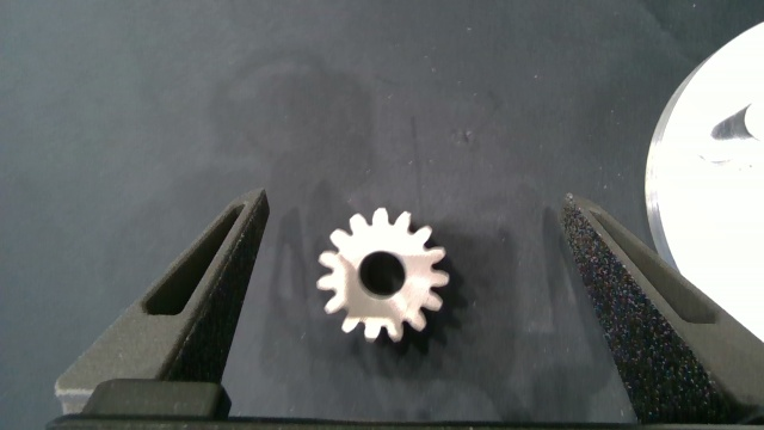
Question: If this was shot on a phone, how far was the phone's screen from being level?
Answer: ~7°

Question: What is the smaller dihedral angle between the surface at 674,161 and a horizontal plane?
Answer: ~2°

